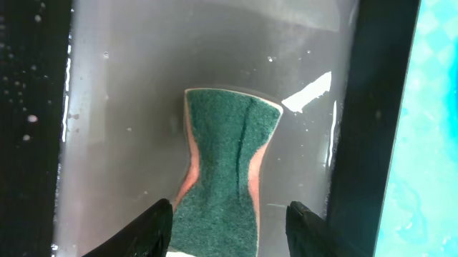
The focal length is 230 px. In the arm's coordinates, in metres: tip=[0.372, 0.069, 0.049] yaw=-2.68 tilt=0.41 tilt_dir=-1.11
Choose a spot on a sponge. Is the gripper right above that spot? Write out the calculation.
Sponge: pixel (225, 164)
Going straight down, the gripper lands at: (227, 201)
Error right in the image: about -0.002 m
Error up in the image: about 0.017 m
Image right, in the arm's axes = (cos(yaw), sin(yaw)) = (cos(-2.68), sin(-2.68)) = (-0.895, -0.445)
Image up, in the arm's axes = (-sin(yaw), cos(yaw)) = (0.445, -0.895)
Move = error right * image right + error up * image up = -0.002 * (-0.895, -0.445) + 0.017 * (0.445, -0.895) = (0.009, -0.014) m
Goal = tip + move = (0.372, 0.069) + (0.009, -0.014) = (0.381, 0.055) m
Distance to move = sqrt(0.009^2 + (-0.014)^2) = 0.017 m
Lined up (within 0.02 m)? 0.017 < 0.02, so yes
